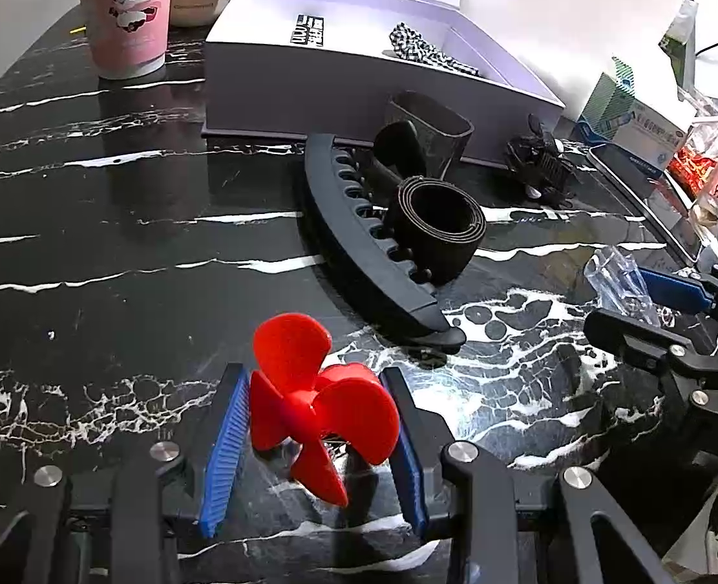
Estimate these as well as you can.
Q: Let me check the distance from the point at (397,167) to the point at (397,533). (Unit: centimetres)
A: Around 17 cm, point to point.
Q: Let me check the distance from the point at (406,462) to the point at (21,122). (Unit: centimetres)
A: Around 31 cm, point to point.
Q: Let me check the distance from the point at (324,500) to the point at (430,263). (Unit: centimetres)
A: Around 10 cm, point to point.
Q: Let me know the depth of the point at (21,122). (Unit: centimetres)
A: Approximately 18 cm.
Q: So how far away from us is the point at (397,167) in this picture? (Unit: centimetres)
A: Close to 20 cm.
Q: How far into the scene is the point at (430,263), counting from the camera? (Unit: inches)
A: It's roughly 6 in from the lens.
